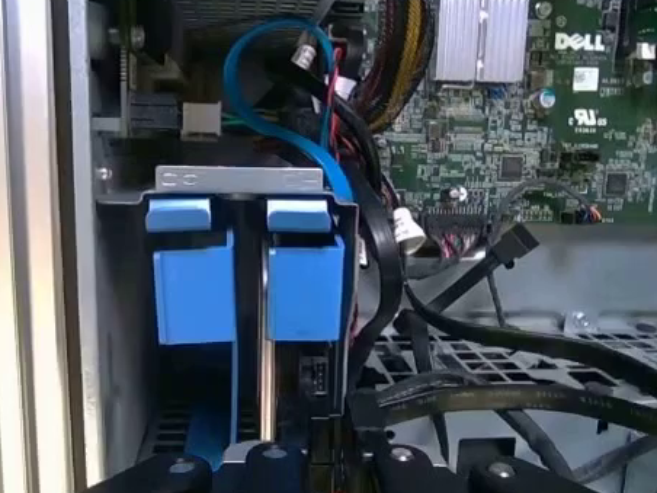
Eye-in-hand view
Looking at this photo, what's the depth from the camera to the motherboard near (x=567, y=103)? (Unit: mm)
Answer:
Around 300 mm.
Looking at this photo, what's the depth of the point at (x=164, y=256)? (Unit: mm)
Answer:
Around 149 mm.
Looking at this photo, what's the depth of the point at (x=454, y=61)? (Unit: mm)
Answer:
Around 281 mm.
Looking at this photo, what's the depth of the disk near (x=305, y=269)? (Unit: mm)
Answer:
Around 156 mm.
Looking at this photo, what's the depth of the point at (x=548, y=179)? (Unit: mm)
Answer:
Around 305 mm.
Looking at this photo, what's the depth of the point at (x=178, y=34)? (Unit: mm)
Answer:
Around 184 mm.
